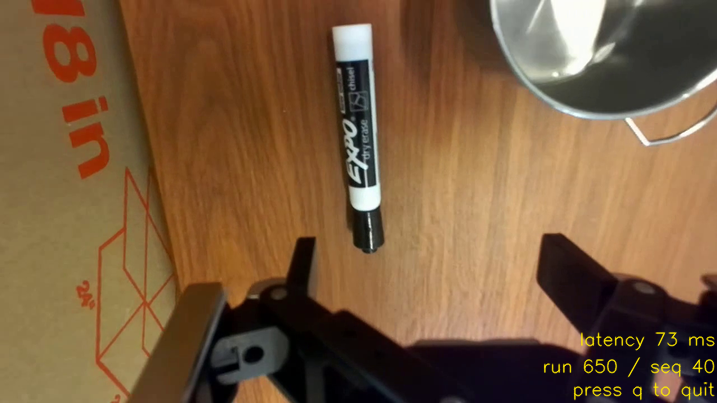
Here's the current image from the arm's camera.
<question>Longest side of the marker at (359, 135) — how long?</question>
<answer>~11.7 cm</answer>
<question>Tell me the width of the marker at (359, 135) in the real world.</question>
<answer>~1.7 cm</answer>
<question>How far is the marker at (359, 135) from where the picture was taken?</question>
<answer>~20.1 cm</answer>
